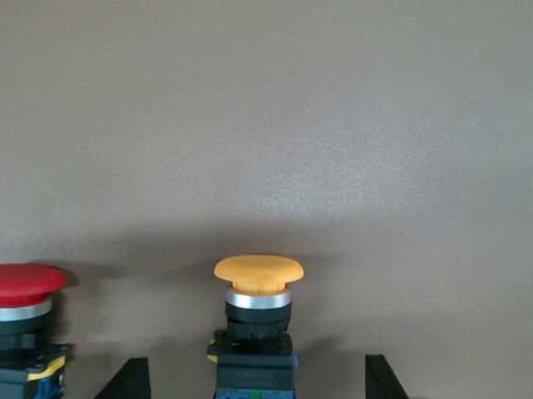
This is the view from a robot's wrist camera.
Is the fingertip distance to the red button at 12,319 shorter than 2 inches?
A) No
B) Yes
A

